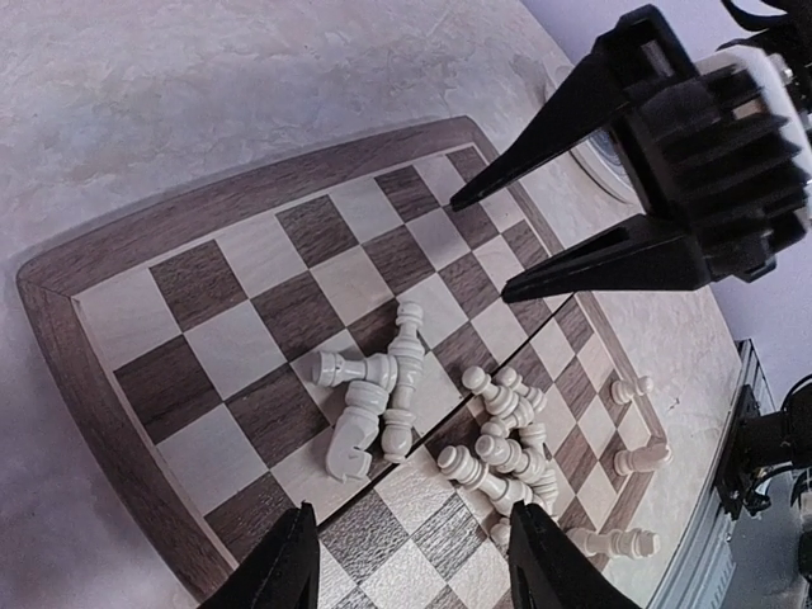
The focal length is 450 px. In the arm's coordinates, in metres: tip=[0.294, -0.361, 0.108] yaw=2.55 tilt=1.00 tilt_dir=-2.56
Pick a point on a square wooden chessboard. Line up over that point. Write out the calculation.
Square wooden chessboard: pixel (193, 305)
Going straight down, the gripper lands at: (292, 512)
Error right in the image: about -0.052 m
Error up in the image: about 0.074 m
Image right, in the arm's axes = (cos(yaw), sin(yaw)) = (cos(2.55), sin(2.55)) = (-0.830, 0.558)
Image up, in the arm's axes = (-sin(yaw), cos(yaw)) = (-0.558, -0.830)
Move = error right * image right + error up * image up = -0.052 * (-0.830, 0.558) + 0.074 * (-0.558, -0.830) = (0.002, -0.090) m
Goal = tip + move = (0.294, -0.361) + (0.002, -0.090) = (0.296, -0.451) m
Length of the move = sqrt(0.002^2 + (-0.090)^2) = 0.090 m
Lined up before the move (within 0.02 m)? 0.090 >= 0.02, so no
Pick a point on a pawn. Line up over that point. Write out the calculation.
Pawn: pixel (505, 377)
Going straight down, the gripper lands at: (292, 512)
Error right in the image: about 0.092 m
Error up in the image: about 0.063 m
Image right, in the arm's axes = (cos(yaw), sin(yaw)) = (cos(2.55), sin(2.55)) = (-0.830, 0.558)
Image up, in the arm's axes = (-sin(yaw), cos(yaw)) = (-0.558, -0.830)
Move = error right * image right + error up * image up = 0.092 * (-0.830, 0.558) + 0.063 * (-0.558, -0.830) = (-0.112, -0.001) m
Goal = tip + move = (0.294, -0.361) + (-0.112, -0.001) = (0.182, -0.362) m
Length of the move = sqrt((-0.112)^2 + (-0.001)^2) = 0.112 m
Lined up before the move (within 0.02 m)? 0.112 >= 0.02, so no
